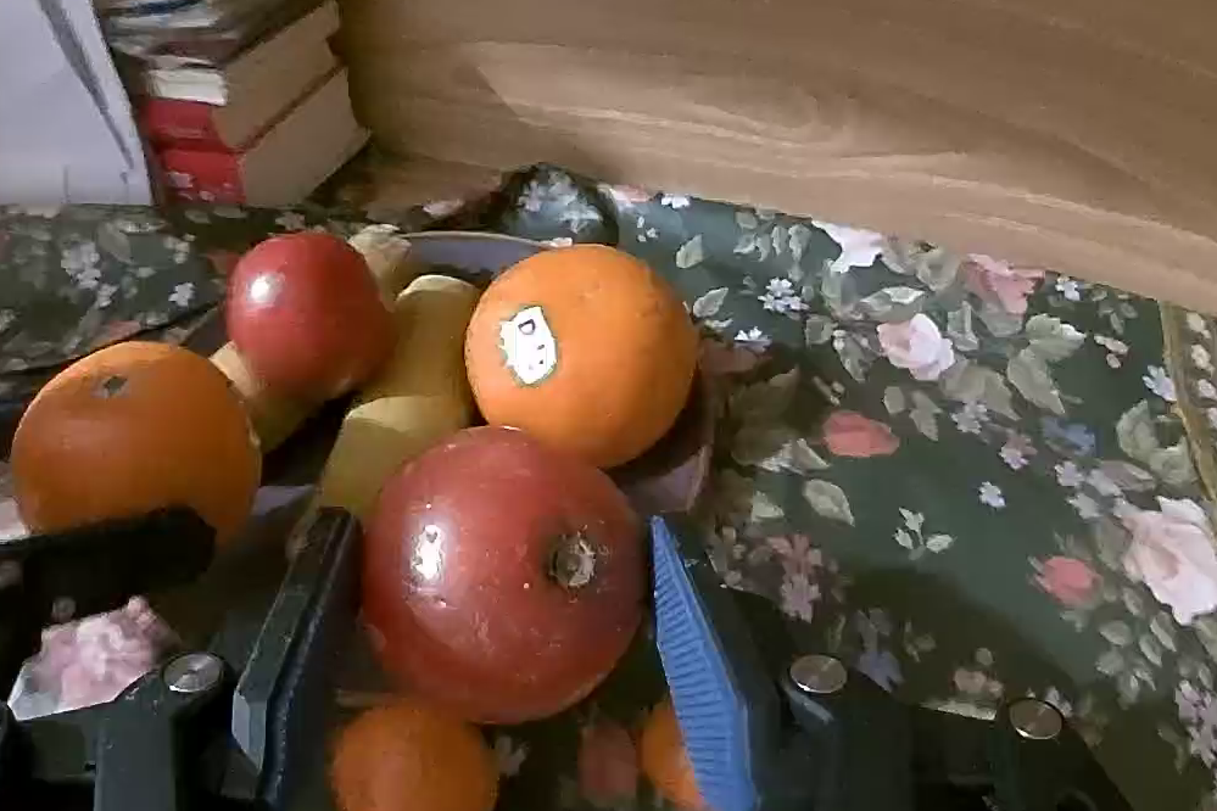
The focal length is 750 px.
1. If the camera turned away from the floral cloth at <989, 477> by mistake, from which edge of the view would the floral cloth at <989, 477> leave, left or right?
A. right B. left
A. right
2. Which direction, right or left, would a camera pan that heads toward the floral cloth at <989, 477>?
A. left B. right
B. right
